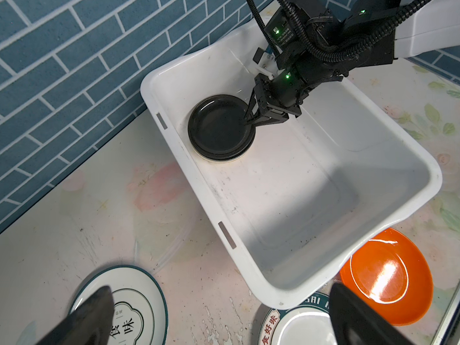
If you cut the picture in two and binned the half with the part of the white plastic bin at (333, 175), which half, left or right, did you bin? right
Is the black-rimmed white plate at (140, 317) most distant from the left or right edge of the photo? right
